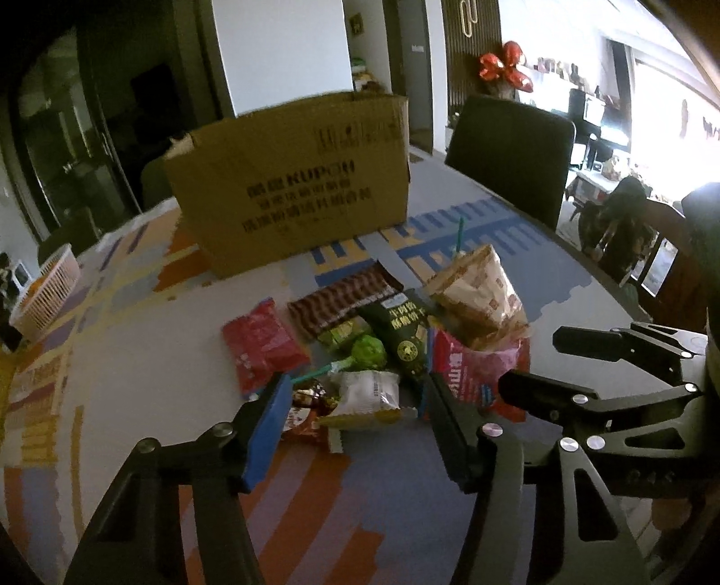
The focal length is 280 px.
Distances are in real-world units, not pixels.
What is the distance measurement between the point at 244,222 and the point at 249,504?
0.788 ft

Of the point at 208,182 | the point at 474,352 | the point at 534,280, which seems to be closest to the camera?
the point at 474,352

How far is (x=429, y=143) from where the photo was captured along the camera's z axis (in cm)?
260.2

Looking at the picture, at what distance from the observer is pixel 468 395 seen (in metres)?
0.148

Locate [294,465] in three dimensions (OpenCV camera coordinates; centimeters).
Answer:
(-4.0, 10.2, 15.3)

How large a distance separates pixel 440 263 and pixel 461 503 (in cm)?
21.5

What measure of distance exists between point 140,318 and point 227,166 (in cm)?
21.5

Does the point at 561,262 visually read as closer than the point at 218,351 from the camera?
No

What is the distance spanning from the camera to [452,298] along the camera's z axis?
18.4cm

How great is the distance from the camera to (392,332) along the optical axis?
0.189 metres

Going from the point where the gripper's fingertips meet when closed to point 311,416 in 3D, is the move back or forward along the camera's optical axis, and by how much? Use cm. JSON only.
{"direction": "forward", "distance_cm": 2.8}

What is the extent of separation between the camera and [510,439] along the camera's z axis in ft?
0.213

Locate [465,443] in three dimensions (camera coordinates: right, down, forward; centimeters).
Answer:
(3.1, 4.0, 6.9)

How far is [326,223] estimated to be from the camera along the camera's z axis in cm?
28.1

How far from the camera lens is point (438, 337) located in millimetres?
168

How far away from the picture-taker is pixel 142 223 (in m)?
0.488

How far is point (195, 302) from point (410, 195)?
316mm

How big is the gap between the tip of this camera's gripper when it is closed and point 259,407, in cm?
5.5

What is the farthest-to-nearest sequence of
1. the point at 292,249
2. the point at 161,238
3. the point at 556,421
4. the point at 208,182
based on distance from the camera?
the point at 161,238, the point at 292,249, the point at 208,182, the point at 556,421

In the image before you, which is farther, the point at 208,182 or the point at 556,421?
the point at 208,182

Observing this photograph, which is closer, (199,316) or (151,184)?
(199,316)

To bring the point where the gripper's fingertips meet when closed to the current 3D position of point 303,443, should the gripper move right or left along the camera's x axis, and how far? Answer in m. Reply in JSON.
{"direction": "left", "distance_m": 0.035}

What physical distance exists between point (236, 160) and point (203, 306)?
0.497ft

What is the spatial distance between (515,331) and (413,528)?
153 mm

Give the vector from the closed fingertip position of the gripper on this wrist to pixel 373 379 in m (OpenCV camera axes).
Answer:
(0.010, 0.007, 0.026)

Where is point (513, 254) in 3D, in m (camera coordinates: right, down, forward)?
(0.172, -0.057, 0.265)

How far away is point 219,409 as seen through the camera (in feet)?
0.600
